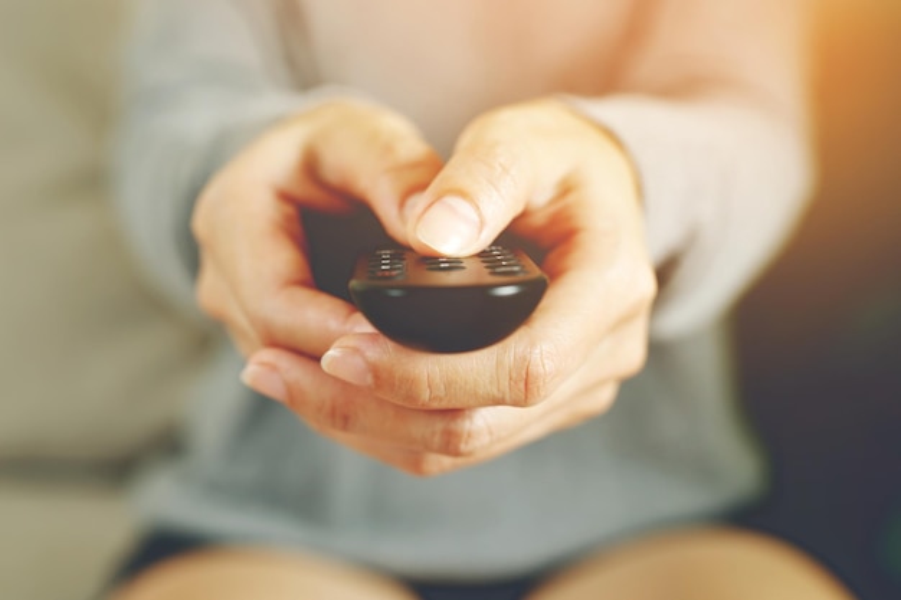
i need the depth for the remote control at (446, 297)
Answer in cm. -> 29.4 cm
